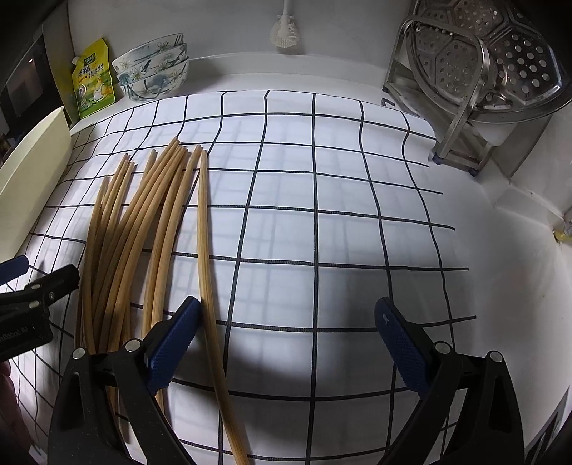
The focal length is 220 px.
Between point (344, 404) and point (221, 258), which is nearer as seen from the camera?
point (344, 404)

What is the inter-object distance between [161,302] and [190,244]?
4.3cm

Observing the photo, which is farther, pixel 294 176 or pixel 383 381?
pixel 294 176

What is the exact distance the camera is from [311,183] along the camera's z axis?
0.540ft

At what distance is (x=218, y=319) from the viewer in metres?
0.114

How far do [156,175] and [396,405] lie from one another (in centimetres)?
23.9

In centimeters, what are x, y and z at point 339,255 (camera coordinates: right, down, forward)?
(3.3, 0.7, 13.6)

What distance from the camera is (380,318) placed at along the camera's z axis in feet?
0.326

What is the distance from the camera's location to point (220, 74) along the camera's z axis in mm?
300

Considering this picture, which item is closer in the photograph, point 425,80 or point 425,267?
point 425,267

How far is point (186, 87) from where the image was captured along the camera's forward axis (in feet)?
0.918

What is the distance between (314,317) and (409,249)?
8.3 centimetres

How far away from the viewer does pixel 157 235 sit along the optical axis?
13.2 cm

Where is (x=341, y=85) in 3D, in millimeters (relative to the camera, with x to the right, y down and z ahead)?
(91, -265, 291)

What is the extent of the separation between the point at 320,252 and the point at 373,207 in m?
0.058

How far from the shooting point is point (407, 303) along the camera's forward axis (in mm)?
121

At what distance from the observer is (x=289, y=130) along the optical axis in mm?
196
